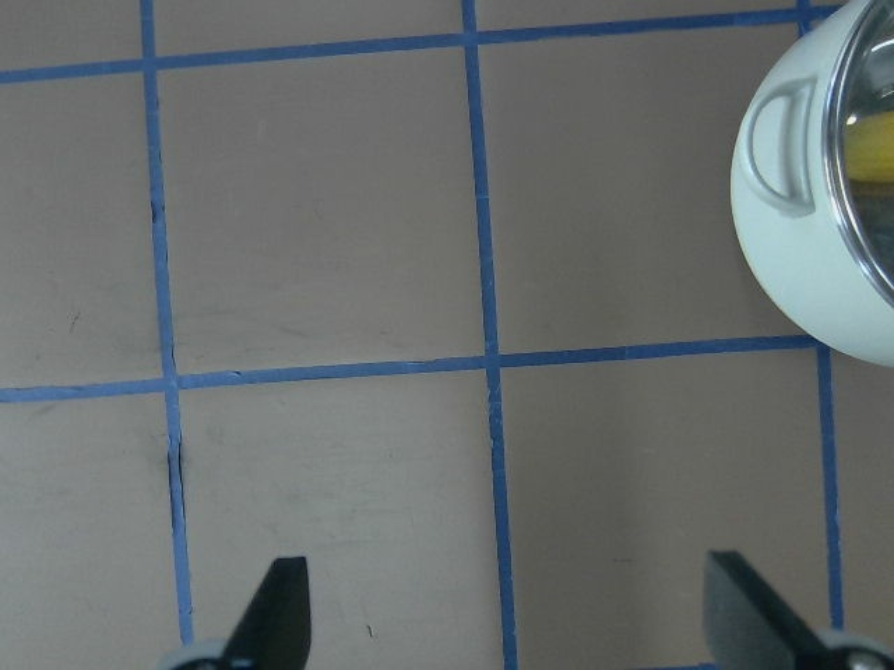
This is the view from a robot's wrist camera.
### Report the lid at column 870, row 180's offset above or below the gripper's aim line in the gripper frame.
up: 129 mm

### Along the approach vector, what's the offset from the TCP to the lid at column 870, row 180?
256 mm

